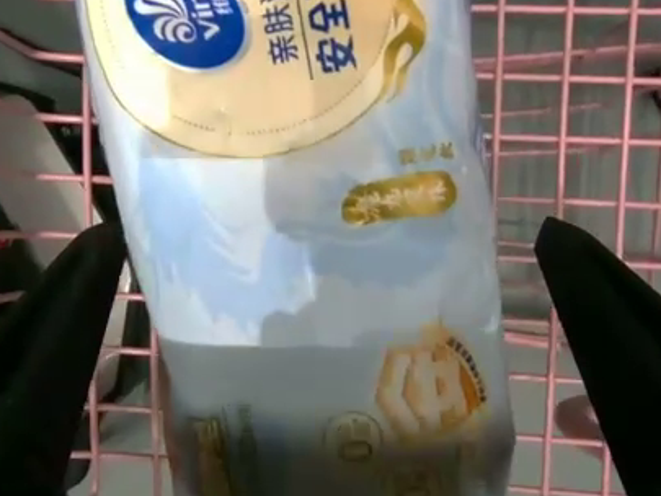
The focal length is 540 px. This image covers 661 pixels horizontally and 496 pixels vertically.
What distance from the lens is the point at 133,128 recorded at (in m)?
0.096

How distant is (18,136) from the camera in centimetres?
55.8

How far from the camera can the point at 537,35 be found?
0.756m

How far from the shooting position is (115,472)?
0.784 m

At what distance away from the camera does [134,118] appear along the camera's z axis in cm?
9.6
